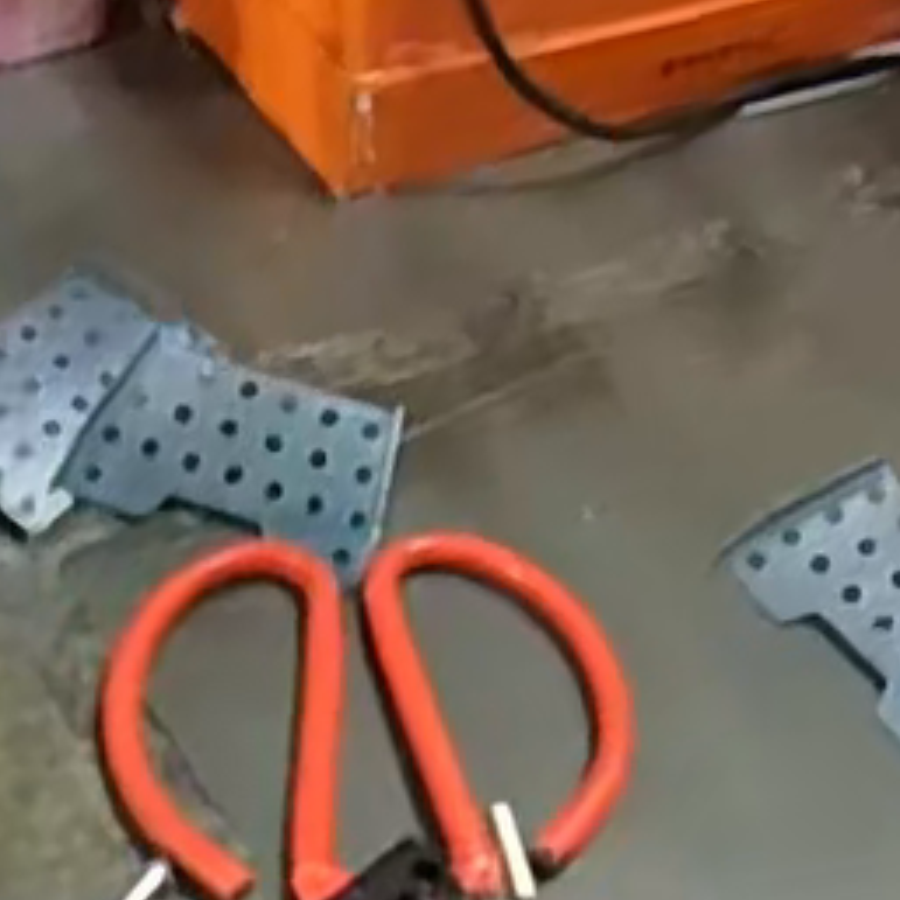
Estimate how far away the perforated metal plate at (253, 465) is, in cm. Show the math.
Opposite edges: (99, 408), (393, 486)
Actual size ~ 6.9 cm
Apparent size = sqrt((393 - 99)**2 + (486 - 408)**2) = 304 px
Focal length ~ 2020 px
Distance = focal length * actual size / apparent size = 2020 * 6.9 / 304 = 45.8 cm
